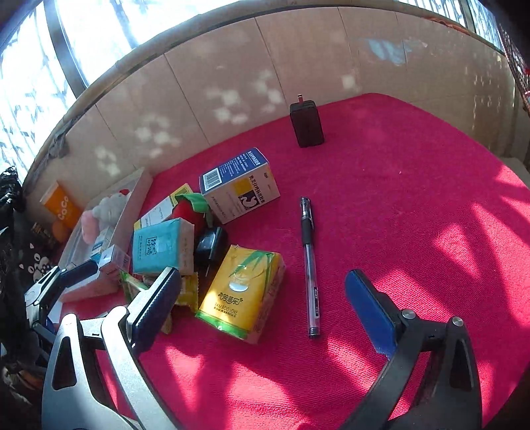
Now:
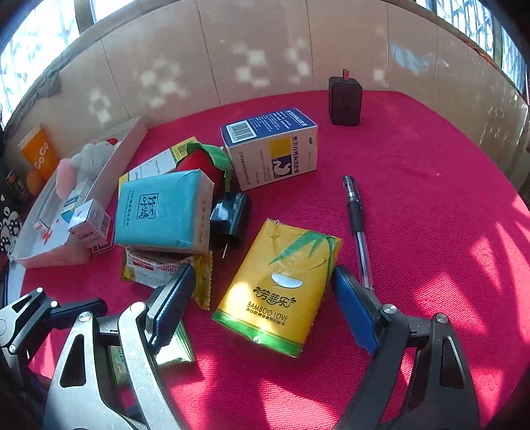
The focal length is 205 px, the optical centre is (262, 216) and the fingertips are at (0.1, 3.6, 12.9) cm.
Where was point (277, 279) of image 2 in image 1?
[232, 286]
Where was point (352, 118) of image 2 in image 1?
[315, 138]
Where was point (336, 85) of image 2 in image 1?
[293, 113]
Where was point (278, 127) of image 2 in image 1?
[238, 170]
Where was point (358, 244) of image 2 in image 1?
[306, 254]
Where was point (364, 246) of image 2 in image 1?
[311, 256]
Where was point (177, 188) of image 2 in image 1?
[167, 232]
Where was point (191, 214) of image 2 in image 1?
[176, 249]
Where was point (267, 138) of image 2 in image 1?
[229, 182]
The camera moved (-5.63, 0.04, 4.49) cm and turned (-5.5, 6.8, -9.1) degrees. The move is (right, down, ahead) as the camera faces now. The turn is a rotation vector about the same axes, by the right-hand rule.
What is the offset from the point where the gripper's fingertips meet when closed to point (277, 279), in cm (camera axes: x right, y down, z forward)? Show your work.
Match in image 1: (232, 286)
Lens distortion: small
With the camera's turn undone = (232, 286) rotated by (5.5, -6.8, 9.1) degrees = (199, 259)
Parallax in x = 199 − 277 = -78 px
Pixels from centre = 199 − 262 = -63 px
Depth = (focal length × move right − pixels from centre × move ahead) ÷ parallax = (205 × (-5.63) − (-63) × 4.49) ÷ (-78) = (-1154.15 − (-282.87)) ÷ (-78) = -871.28 ÷ (-78) = 11.2 cm
Right of the camera = (x − centre x) × depth ÷ focal length = (277 − 262) × 11.2 ÷ 205 = 0.8 cm
Down from the camera = (y − centre y) × depth ÷ focal length = (279 − 216) × 11.2 ÷ 205 = 3.4 cm
Offset = (right, down, depth) − fingertips = (0.8, 3.4, 11.2) − (0.1, 3.6, 12.9) = (0.7, -0.2, -1.7) cm
Between the fingers? yes
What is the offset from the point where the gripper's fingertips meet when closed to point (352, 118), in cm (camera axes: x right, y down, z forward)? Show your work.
Match in image 1: (315, 138)
Lens distortion: too large to triangulate
Depth by eye ≈ 24.1 cm
Right of the camera ≈ 12.5 cm
Down from the camera ≈ -13.5 cm
Offset = (right, down, depth) − fingertips = (12.5, -13.5, 24.1) − (0.1, 3.6, 12.9) = (12.4, -17.1, 11.2) cm
Between the fingers? no
